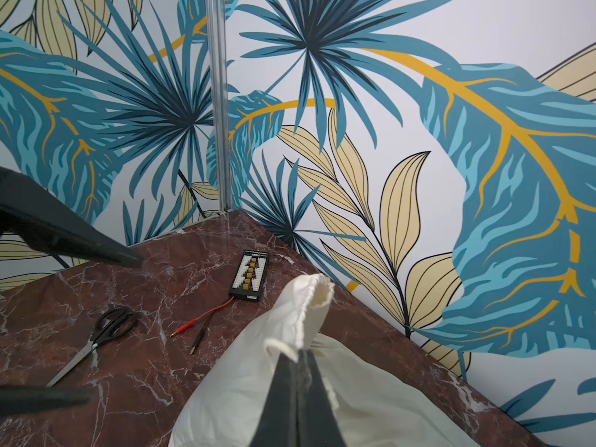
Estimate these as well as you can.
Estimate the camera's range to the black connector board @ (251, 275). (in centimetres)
59.2 centimetres
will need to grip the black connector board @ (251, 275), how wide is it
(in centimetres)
6.6 centimetres
